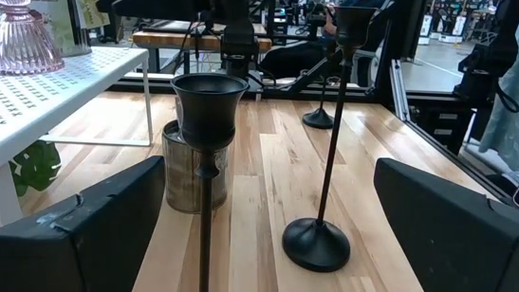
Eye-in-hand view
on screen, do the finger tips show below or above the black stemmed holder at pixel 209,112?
In the photo, the finger tips are below the black stemmed holder at pixel 209,112.
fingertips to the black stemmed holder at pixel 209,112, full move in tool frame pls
About 2.5 centimeters to the left, 1.7 centimeters up and 2.2 centimeters forward.
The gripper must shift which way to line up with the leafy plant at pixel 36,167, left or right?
Going by the photo, left.
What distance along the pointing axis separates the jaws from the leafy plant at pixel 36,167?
Around 18.5 centimeters to go.
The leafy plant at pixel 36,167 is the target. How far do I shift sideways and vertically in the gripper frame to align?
The sideways and vertical offset from the gripper's axis to the leafy plant at pixel 36,167 is 22.9 centimeters to the left and 9.5 centimeters down.
